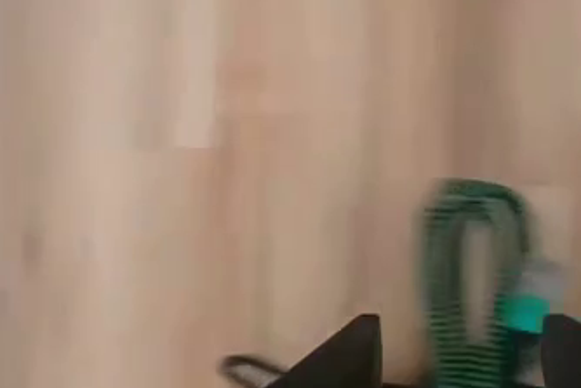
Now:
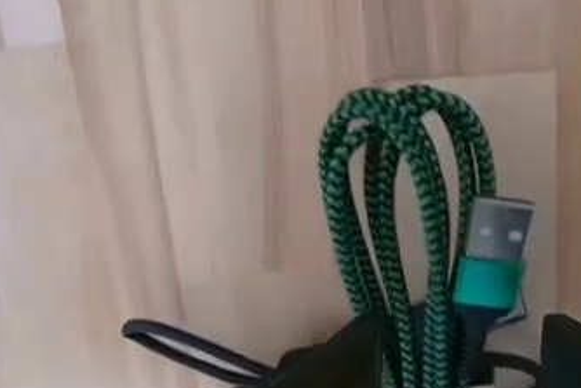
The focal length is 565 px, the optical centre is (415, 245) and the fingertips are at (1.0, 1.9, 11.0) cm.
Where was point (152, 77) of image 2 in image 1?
[280, 178]
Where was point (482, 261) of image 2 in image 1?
[524, 297]
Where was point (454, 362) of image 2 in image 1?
[497, 378]
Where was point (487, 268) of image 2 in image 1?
[526, 302]
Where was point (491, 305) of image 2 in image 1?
[526, 330]
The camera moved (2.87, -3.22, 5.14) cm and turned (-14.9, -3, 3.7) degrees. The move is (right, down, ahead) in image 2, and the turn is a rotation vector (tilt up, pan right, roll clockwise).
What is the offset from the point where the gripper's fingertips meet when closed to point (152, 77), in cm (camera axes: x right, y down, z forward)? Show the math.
Same point in image 1: (280, 178)
Lens distortion: small
With the camera's turn undone = (280, 178) rotated by (14.9, 3, -3.7) degrees = (294, 31)
Shift in x = 294 − 152 = 142 px
Pixels from centre = 294 − 415 = -121 px
Depth = (focal length × move right − pixels from centre × move ahead) / shift = (565 × 2.87 − (-121) × 5.14) / 142 = (1621.55 − (-621.94)) / 142 = 2243.49 / 142 = 15.8 cm
Right of the camera = (x − centre x) × depth / focal length = (152 − 415) × 15.8 / 565 = -7.4 cm
Down from the camera = (y − centre y) × depth / focal length = (77 − 245) × 15.8 / 565 = -4.7 cm
From the fingertips = (right, down, depth) − fingertips = (-7.4, -4.7, 15.8) − (1.0, 1.9, 11.0) = (-8.4, -6.6, 4.8) cm
If I closed now, would that point be between the fingertips? no
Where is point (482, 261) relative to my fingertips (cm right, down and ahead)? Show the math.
Same point in image 1: (524, 297)
Lens distortion: small
With the camera's turn undone = (524, 297) rotated by (14.9, 3, -3.7) degrees = (555, 140)
Shift in y = 140 − 261 = -121 px
Pixels from centre = 140 − 245 = -105 px
Depth = (focal length × move down − pixels from centre × move ahead) / shift = (565 × (-3.22) − (-105) × 5.14) / (-121) = (-1819.3 − (-539.7)) / (-121) = -1279.6 / (-121) = 10.6 cm
Right of the camera = (x − centre x) × depth / focal length = (482 − 415) × 10.6 / 565 = 1.3 cm
Down from the camera = (y − centre y) × depth / focal length = (261 − 245) × 10.6 / 565 = 0.3 cm
From the fingertips = (right, down, depth) − fingertips = (1.3, 0.3, 10.6) − (1.0, 1.9, 11.0) = (0.3, -1.6, -0.4) cm
If I closed now, would that point be between the fingertips? maybe
